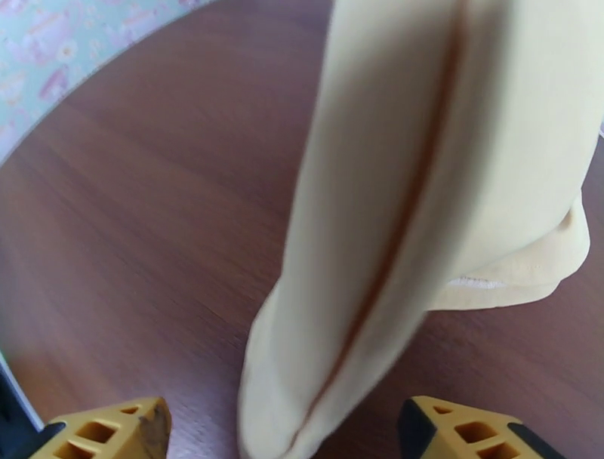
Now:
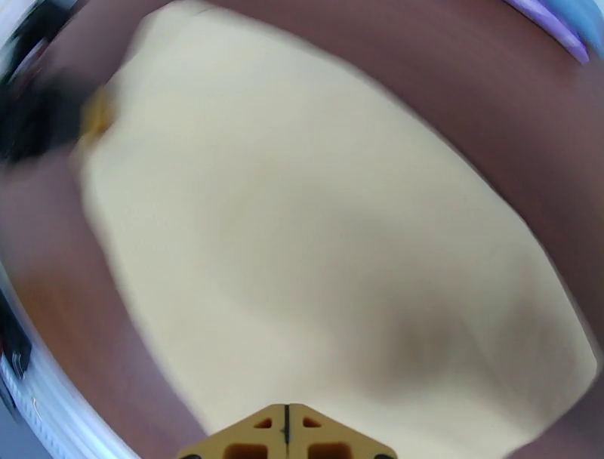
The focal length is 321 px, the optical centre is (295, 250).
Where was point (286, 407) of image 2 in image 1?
on the gripper
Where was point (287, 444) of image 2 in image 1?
on the gripper
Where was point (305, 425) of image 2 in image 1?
on the gripper
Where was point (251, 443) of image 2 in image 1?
on the gripper
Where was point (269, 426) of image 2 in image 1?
on the gripper
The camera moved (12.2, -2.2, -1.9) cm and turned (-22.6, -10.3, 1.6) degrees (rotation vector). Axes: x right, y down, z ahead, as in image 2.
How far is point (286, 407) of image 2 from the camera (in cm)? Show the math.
Match in image 1: it moves with the camera, so can't triangulate
Depth ≈ 8.1 cm
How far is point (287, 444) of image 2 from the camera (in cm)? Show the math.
Match in image 1: it moves with the camera, so can't triangulate
Depth ≈ 6.8 cm
